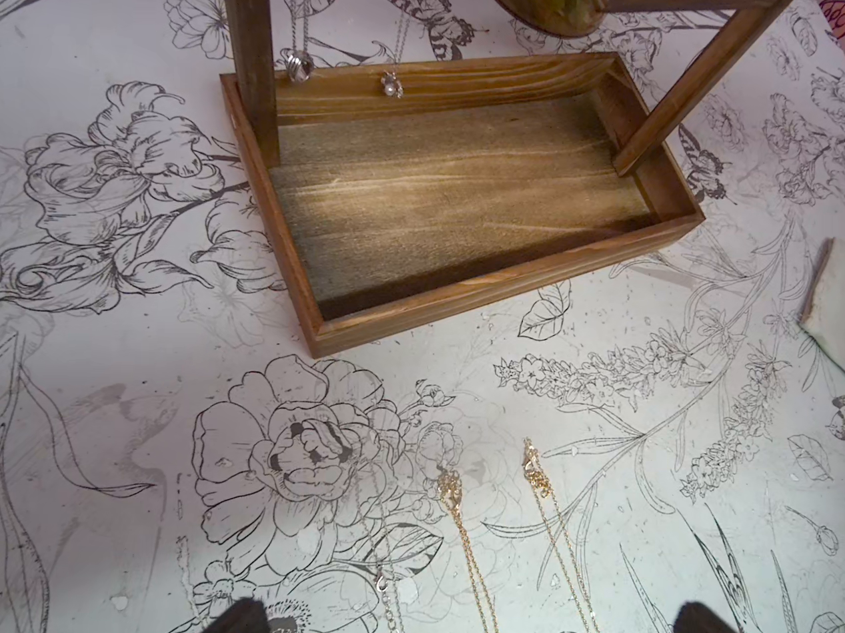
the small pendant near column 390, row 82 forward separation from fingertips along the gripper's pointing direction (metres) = 0.257
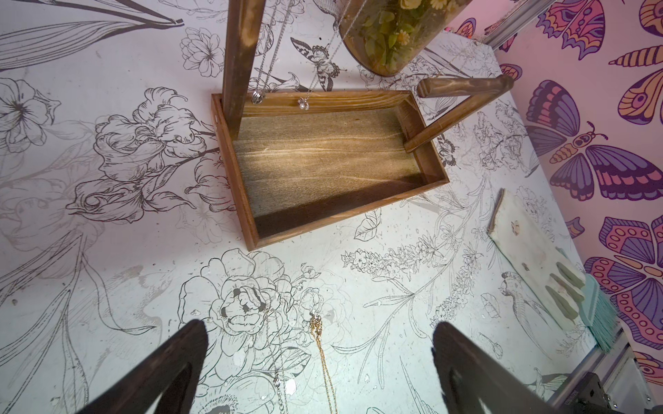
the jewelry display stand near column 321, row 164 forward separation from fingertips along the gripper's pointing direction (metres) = 0.230
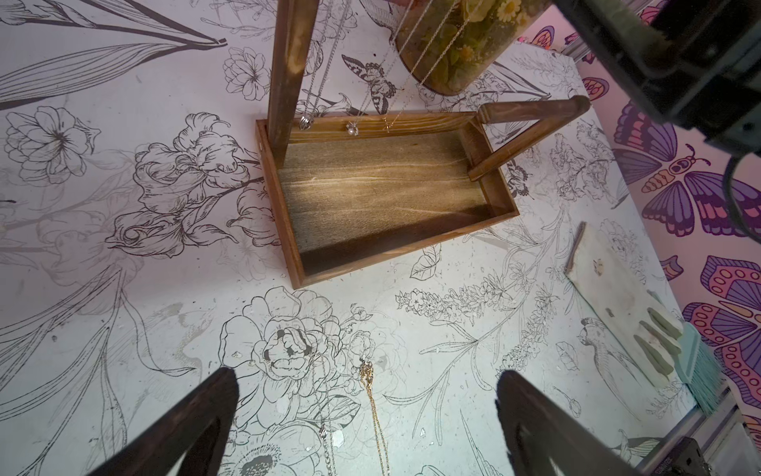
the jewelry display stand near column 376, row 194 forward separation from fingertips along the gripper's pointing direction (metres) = 0.241
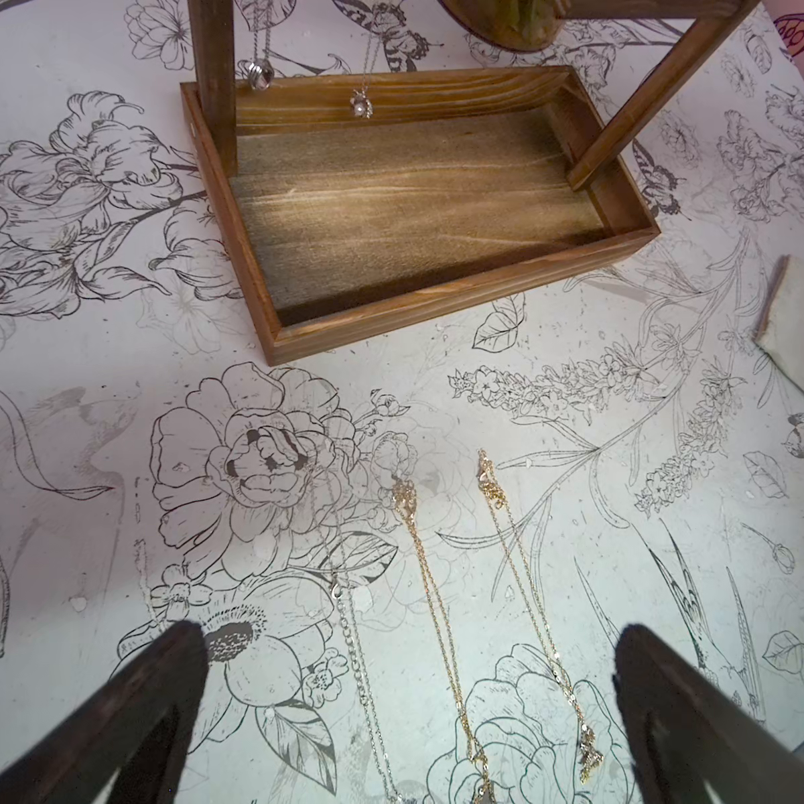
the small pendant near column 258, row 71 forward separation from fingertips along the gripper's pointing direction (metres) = 0.221
